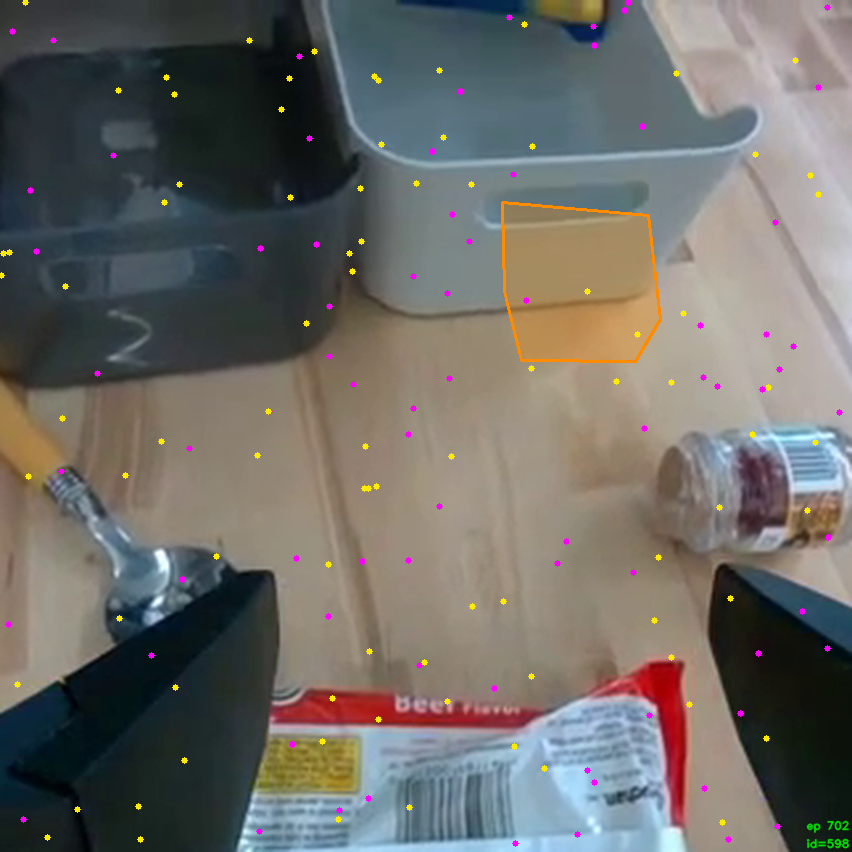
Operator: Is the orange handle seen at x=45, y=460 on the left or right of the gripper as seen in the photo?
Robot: Measured against the claw, the orange handle seen at x=45, y=460 lies left.
